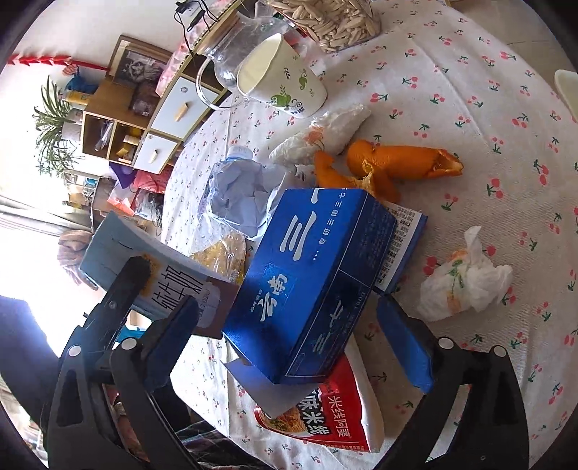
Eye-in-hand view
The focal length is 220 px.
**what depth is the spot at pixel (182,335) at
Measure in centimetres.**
It's about 8.6 cm away.

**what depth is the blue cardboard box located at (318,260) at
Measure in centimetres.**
It's about 11.0 cm away.

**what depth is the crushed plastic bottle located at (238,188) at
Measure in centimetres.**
It's about 18.6 cm away.

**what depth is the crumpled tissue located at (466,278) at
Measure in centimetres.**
It's about 8.6 cm away.

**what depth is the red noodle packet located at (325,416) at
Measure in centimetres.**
It's about 10.1 cm away.

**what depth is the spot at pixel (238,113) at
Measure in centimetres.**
It's about 32.8 cm away.

